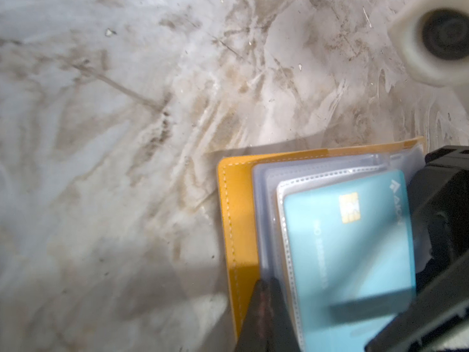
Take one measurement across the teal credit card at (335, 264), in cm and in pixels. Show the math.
Physical span ≈ 5.5 cm
Edge pixels: (287, 270), (413, 256)
Apparent span = √((413 − 287)² + (270 − 256)²) = 127 px
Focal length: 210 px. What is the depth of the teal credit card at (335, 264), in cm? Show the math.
Distance from the camera = focal length × physical span ÷ apparent span = 210 × 5.5 ÷ 127 = 9.1 cm
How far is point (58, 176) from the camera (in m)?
0.075
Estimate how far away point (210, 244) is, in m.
0.095
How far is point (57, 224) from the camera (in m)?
0.073
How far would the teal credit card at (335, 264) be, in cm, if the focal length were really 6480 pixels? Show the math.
Distance from the camera = focal length × physical span ÷ apparent span = 6480 × 5.5 ÷ 127 = 280.6 cm
